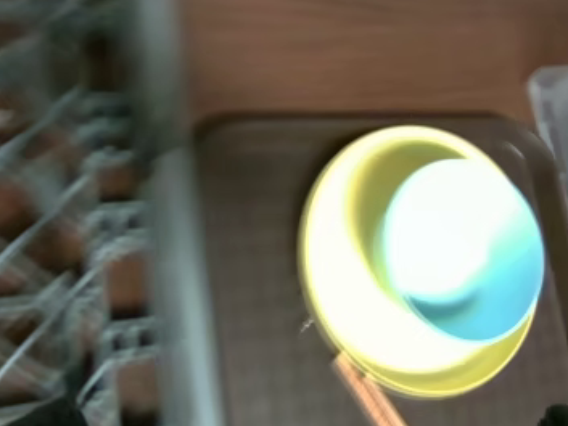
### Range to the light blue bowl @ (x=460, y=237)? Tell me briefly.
Measured from the camera, the light blue bowl @ (x=460, y=237) is 0.39 m away.

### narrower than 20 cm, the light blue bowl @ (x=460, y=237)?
Yes

